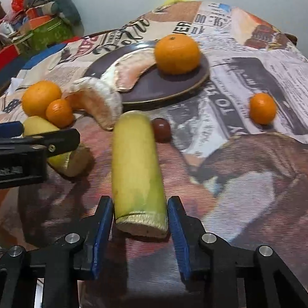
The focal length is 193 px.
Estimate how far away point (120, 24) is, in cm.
137.0
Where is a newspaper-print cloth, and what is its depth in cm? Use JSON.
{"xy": [284, 167], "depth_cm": 14.1}
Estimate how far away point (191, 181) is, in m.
0.149
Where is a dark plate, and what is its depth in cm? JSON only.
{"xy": [194, 80], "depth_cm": 23.1}
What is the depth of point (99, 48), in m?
0.391
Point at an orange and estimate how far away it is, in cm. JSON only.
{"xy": [177, 54], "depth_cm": 22.4}
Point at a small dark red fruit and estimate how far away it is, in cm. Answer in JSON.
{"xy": [162, 130], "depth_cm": 17.6}
